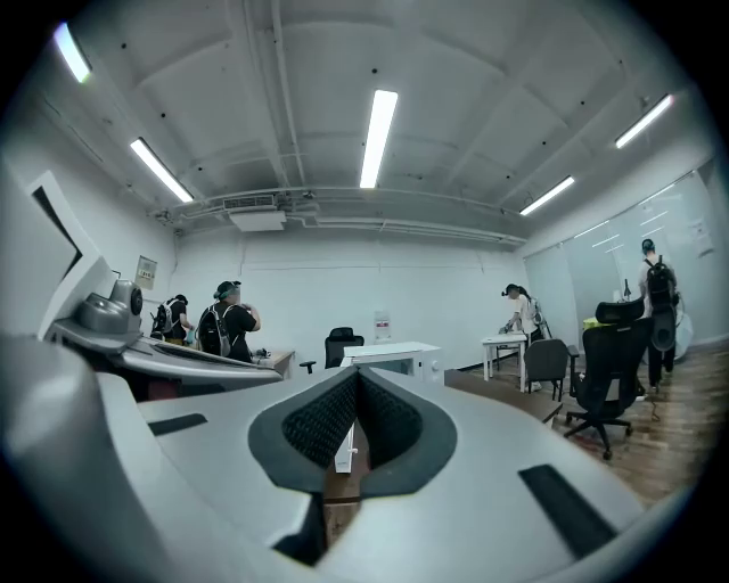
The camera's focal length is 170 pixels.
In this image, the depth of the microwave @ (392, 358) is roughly 0.72 m.
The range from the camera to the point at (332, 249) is 3.06 m.
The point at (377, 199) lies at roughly 2.81 m from the camera.
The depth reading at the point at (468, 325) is 3.08 m.
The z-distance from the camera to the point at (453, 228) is 2.87 m.
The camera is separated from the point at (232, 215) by 2.24 m.
